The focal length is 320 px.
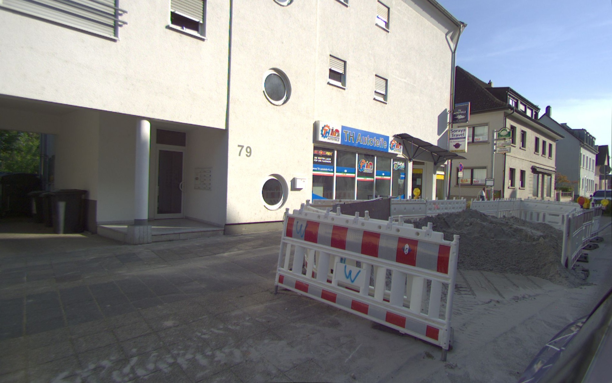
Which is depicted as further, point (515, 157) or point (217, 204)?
point (515, 157)

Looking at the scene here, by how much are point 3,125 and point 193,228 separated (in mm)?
6583

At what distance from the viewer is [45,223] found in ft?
29.0

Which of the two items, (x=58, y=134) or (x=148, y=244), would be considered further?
(x=58, y=134)

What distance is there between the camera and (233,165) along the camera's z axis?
7964mm

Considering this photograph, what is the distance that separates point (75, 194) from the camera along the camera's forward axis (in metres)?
7.86

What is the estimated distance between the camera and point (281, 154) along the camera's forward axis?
897 cm

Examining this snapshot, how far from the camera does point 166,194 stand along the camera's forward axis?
11777mm

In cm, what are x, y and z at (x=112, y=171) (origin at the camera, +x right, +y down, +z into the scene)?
(-481, -40, 806)

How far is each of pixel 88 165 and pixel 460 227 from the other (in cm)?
918

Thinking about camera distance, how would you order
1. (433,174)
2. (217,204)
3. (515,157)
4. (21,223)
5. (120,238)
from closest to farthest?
(120,238) < (217,204) < (21,223) < (433,174) < (515,157)

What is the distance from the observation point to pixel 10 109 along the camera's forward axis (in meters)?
9.07

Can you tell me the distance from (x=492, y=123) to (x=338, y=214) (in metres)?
24.6

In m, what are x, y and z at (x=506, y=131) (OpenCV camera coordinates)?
(13.09, -3.47, 20.28)

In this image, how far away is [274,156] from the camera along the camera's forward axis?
8.81 metres

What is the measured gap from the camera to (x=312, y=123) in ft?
31.9

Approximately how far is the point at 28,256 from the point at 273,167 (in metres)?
5.43

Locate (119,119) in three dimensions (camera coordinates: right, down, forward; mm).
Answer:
(-4696, -1691, 8134)

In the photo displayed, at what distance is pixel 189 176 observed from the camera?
9.72 meters

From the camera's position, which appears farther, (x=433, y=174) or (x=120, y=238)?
(x=433, y=174)

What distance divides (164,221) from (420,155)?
35.6 ft

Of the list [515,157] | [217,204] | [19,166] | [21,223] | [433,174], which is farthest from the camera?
[515,157]

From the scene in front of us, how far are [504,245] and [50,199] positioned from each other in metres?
10.5
